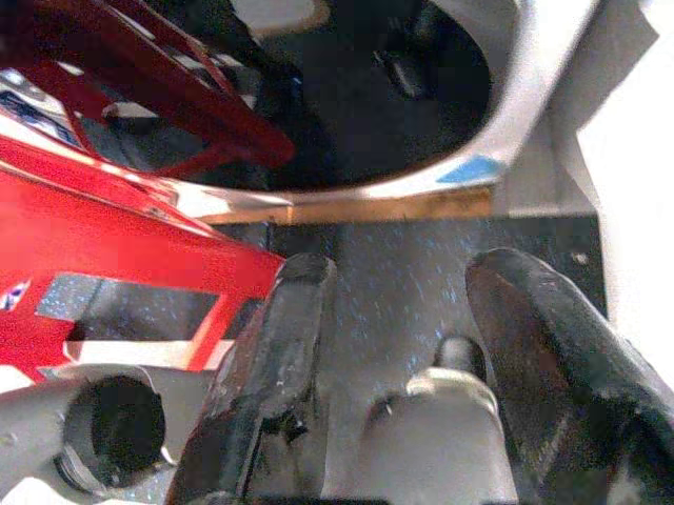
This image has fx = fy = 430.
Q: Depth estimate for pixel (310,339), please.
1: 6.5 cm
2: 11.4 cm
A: 1
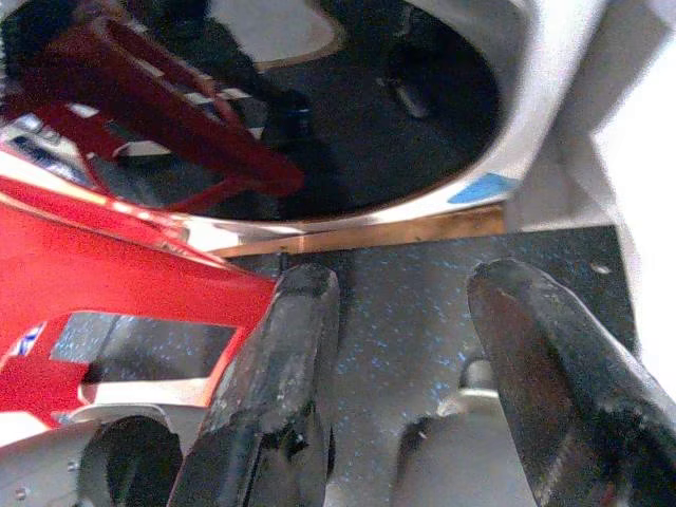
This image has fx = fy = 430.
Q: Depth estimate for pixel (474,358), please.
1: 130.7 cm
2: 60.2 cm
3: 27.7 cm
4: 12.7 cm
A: 2
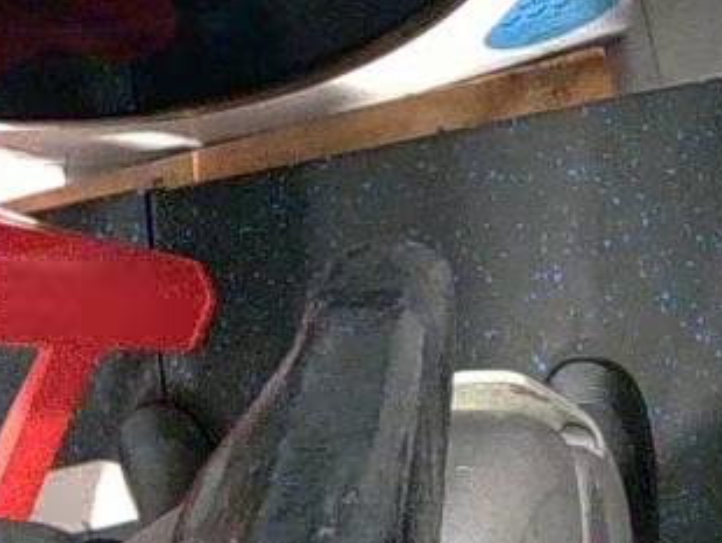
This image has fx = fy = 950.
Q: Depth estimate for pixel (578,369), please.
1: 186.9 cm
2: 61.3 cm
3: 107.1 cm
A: 2
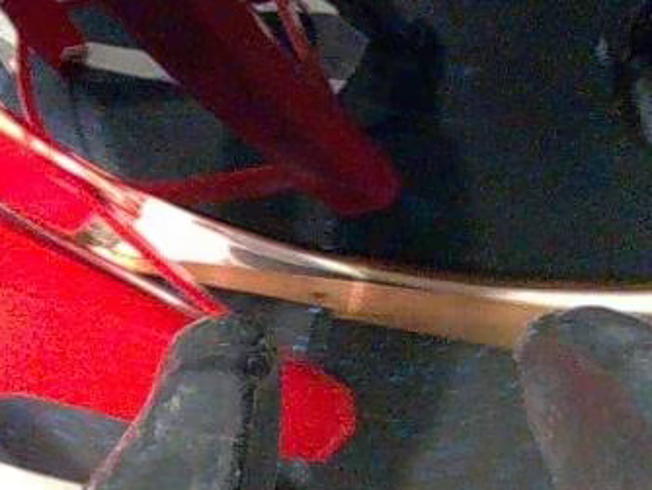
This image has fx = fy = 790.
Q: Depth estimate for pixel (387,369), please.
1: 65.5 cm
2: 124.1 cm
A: 1
